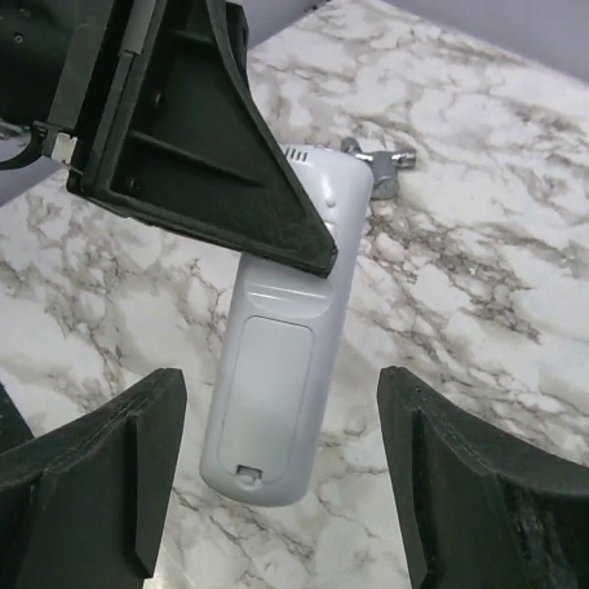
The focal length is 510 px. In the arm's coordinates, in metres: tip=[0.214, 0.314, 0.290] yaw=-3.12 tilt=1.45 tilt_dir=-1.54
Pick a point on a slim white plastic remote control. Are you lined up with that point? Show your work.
Slim white plastic remote control: pixel (286, 323)
Where the gripper would land if lowered straight down: (299, 438)
Gap right in the picture ~ -0.002 m
Gap up in the picture ~ 0.035 m
Picture right, in the arm's axes = (cos(yaw), sin(yaw)) = (cos(-3.12), sin(-3.12)) = (-1.000, -0.022)
Picture up, in the arm's axes = (-sin(yaw), cos(yaw)) = (0.022, -1.000)
Move = gap right * picture right + gap up * picture up = -0.002 * (-1.000, -0.022) + 0.035 * (0.022, -1.000) = (0.003, -0.035) m
Goal = tip + move = (0.214, 0.314) + (0.003, -0.035) = (0.217, 0.279) m
Distance to move = sqrt(0.003**2 + (-0.035)**2) = 0.035 m
Lined up (within 0.02 m)? 0.035 >= 0.02, so no
